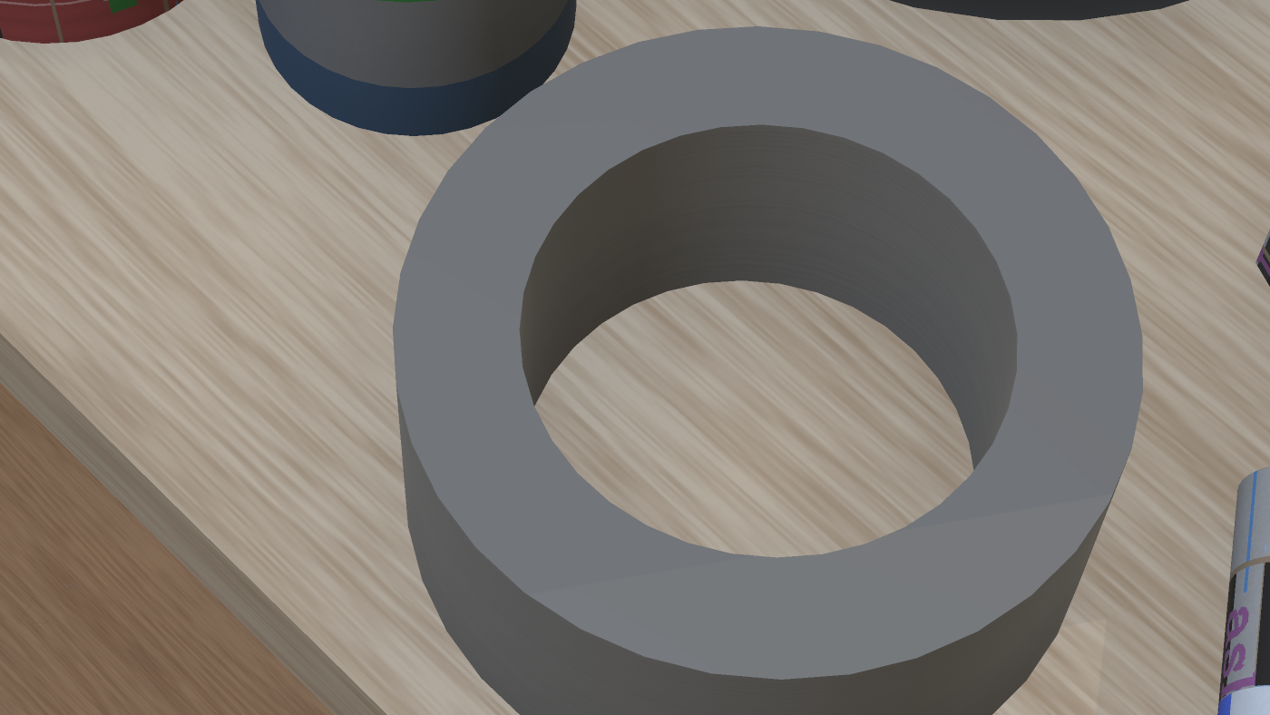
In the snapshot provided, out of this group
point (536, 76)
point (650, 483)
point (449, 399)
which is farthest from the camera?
point (536, 76)

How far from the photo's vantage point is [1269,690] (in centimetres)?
44.0

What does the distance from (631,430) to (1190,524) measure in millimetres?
94

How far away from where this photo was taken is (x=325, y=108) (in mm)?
509

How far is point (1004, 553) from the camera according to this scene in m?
0.418

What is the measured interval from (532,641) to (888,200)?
0.095 meters

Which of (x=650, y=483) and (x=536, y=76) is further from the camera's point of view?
(x=536, y=76)

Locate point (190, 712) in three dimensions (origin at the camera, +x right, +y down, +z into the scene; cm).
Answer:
(-19.7, 15.8, 126.8)

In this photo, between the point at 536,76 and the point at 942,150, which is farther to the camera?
the point at 536,76

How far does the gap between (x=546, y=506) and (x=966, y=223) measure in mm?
83

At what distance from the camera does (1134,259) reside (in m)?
0.501

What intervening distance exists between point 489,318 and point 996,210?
0.267 feet

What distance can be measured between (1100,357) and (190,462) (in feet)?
0.496

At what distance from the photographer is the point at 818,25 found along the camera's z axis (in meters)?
0.523

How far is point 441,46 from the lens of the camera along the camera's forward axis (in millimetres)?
486

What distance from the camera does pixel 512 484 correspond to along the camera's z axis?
0.421 m

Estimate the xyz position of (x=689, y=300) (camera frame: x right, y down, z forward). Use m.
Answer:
(0.009, -0.010, 0.494)

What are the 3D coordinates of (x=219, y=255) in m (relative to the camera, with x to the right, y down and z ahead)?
(-0.072, -0.018, 0.495)

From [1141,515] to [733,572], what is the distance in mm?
93

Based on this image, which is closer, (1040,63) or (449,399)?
(449,399)

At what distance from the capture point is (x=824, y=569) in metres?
0.416

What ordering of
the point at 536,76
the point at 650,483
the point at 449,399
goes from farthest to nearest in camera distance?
the point at 536,76
the point at 650,483
the point at 449,399

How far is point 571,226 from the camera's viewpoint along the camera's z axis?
452 mm
